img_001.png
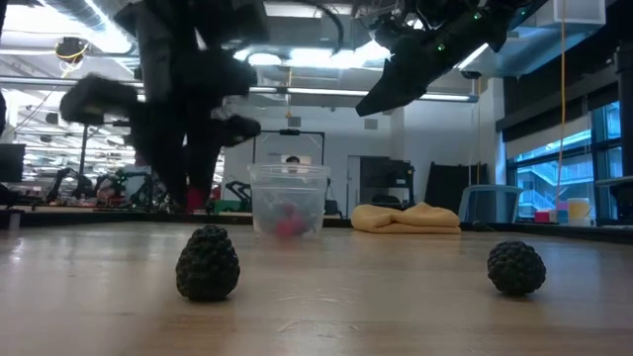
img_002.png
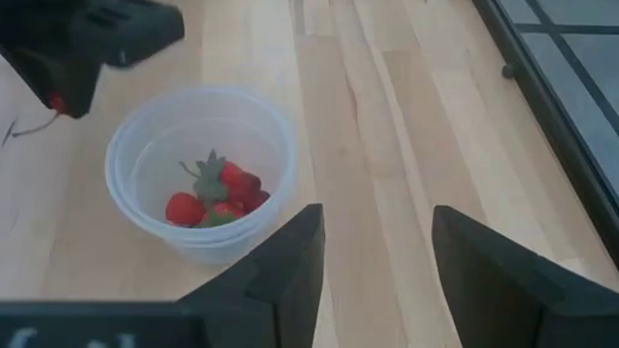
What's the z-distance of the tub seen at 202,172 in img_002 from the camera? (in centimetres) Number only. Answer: 29
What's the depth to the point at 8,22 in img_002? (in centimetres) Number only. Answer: 22
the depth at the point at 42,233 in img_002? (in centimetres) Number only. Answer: 28
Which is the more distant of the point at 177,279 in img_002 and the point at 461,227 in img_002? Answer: point at 177,279 in img_002
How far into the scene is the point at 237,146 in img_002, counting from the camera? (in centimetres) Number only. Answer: 29
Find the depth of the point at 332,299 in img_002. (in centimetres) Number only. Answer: 28
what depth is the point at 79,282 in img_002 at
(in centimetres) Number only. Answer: 27
